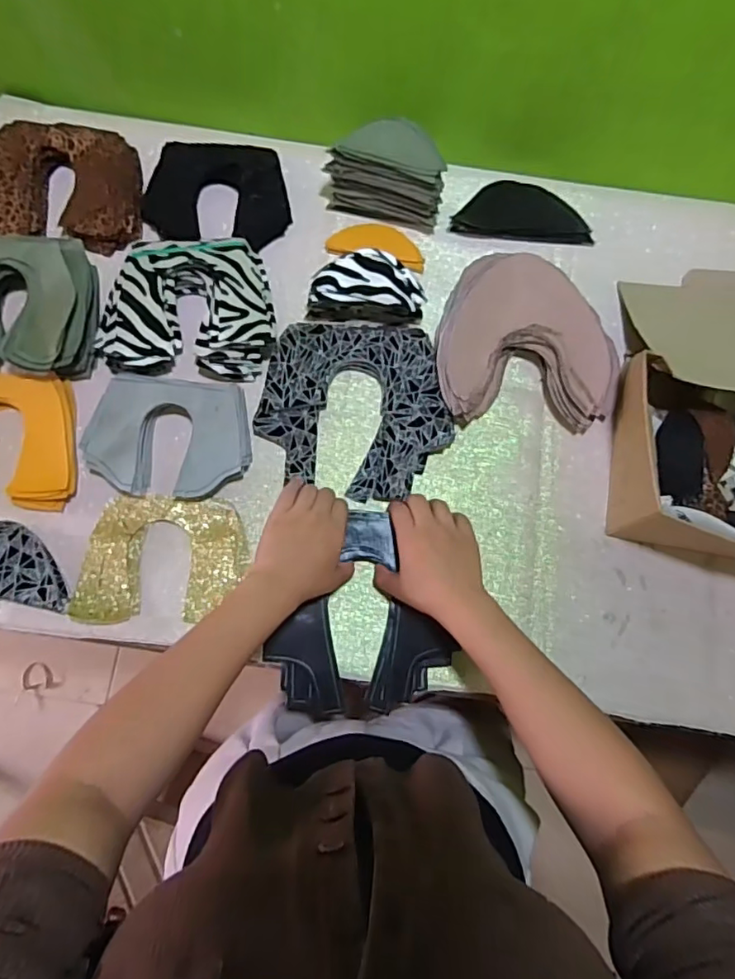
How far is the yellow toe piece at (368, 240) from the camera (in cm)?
65.2
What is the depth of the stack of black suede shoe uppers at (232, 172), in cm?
63.9
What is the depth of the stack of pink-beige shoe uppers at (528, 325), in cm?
61.3
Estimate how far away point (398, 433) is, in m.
0.580
